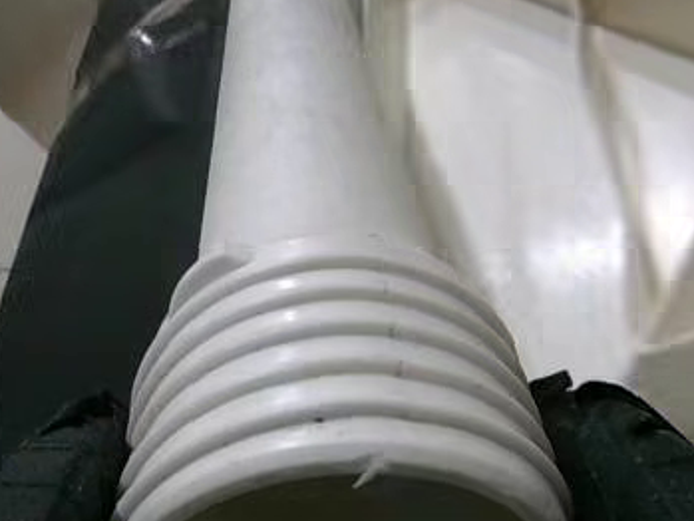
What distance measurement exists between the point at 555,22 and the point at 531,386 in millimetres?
181

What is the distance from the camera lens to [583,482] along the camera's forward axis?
0.080 meters

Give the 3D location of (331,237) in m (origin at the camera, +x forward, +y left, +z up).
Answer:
(0.089, 0.002, 0.002)

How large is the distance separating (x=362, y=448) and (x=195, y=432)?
0.016 metres

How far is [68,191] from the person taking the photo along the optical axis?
0.420m

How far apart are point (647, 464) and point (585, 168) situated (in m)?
0.147

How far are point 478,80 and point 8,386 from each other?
23.0 cm

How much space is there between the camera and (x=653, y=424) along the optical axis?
0.272ft

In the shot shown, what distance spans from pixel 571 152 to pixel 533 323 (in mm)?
53

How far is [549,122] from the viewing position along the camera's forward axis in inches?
9.09

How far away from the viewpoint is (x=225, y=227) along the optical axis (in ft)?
0.365

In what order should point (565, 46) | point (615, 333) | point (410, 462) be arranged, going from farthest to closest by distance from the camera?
point (565, 46)
point (615, 333)
point (410, 462)

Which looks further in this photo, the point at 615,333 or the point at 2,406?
the point at 2,406

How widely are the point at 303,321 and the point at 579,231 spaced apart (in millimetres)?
137

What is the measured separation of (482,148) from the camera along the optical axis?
242 millimetres

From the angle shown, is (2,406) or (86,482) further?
(2,406)

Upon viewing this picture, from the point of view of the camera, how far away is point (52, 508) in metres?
0.069

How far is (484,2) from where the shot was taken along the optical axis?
0.941 feet

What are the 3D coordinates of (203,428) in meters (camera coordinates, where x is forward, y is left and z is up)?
(0.072, 0.013, -0.015)

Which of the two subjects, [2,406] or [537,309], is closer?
[537,309]

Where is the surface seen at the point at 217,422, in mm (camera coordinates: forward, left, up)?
(72, 12, -15)

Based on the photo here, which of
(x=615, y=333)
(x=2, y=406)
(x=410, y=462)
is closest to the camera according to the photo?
(x=410, y=462)

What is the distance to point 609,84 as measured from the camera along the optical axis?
22.5 cm
